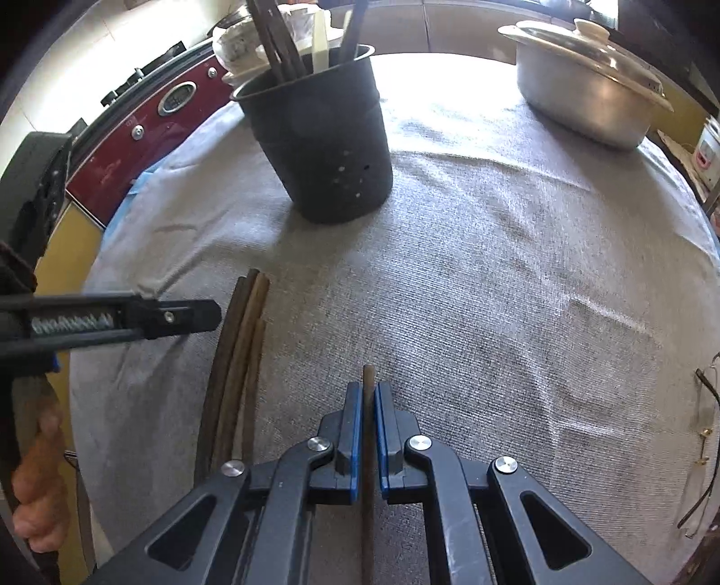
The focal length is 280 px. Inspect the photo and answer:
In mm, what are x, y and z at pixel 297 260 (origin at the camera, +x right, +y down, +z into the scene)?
(-43, -36, 172)

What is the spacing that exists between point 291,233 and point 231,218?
2.84 inches

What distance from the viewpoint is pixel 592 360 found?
0.111 metres

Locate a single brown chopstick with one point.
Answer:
(369, 383)

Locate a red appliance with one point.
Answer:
(149, 134)

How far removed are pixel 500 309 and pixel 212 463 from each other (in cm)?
18.3

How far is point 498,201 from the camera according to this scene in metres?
0.161

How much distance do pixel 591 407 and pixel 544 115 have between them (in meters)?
0.300

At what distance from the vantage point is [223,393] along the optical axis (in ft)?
0.455

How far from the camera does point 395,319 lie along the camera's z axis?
0.471 ft

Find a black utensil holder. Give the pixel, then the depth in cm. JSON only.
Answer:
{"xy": [322, 134], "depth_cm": 11.4}

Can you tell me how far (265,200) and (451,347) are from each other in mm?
184

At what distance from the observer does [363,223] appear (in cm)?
17.3

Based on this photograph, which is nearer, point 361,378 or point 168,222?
point 361,378

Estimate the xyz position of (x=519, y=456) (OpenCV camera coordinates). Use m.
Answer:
(0.073, 0.066, 0.104)

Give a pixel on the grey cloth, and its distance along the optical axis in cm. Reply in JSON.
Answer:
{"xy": [495, 269], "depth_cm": 14.3}

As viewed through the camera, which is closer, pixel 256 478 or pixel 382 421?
pixel 256 478

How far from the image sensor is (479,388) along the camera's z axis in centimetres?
12.2

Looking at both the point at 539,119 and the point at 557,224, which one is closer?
the point at 557,224

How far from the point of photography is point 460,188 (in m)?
0.171

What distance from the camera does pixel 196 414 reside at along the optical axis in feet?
0.473
